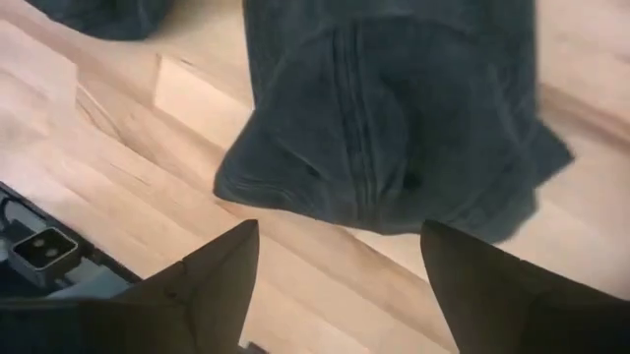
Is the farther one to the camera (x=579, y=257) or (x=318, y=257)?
(x=318, y=257)

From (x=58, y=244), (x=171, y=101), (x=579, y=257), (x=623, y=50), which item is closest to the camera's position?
(x=623, y=50)

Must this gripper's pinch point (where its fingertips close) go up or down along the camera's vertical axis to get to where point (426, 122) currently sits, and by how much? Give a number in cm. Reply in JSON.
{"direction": "up", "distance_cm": 4.4}

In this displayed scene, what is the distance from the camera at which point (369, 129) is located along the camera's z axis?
0.150 metres

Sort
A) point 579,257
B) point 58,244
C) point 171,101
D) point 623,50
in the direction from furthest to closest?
point 58,244
point 171,101
point 579,257
point 623,50

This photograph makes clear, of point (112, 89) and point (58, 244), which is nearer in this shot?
point (112, 89)

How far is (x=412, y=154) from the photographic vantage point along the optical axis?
150mm

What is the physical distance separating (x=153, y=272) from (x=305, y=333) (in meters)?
0.173

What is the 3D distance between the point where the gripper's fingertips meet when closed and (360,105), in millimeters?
66

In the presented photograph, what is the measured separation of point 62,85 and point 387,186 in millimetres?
295

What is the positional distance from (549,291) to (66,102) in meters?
0.359

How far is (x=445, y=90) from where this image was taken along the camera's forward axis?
0.465 feet

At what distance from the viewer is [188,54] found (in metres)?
0.225

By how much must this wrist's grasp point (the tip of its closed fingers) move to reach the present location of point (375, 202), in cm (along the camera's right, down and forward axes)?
(2.2, -0.7, 5.4)

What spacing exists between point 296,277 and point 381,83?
18.5 cm

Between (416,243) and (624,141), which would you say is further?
(416,243)

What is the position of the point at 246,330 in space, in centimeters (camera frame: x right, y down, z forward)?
(-6.6, 15.3, 32.1)

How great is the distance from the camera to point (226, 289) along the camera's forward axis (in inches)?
2.94

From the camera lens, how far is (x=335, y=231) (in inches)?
9.46

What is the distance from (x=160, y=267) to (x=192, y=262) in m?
0.296

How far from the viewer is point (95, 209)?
0.327 metres

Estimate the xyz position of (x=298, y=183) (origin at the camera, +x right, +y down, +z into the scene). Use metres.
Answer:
(-0.007, 0.002, 0.168)

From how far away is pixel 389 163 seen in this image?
0.153 meters

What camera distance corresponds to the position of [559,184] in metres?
0.178

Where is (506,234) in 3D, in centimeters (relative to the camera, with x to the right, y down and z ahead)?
(9.5, 2.7, 15.4)

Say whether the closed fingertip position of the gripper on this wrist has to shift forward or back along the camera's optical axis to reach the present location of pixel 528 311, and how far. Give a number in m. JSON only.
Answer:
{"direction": "back", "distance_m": 0.048}

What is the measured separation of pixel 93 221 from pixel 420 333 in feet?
1.114
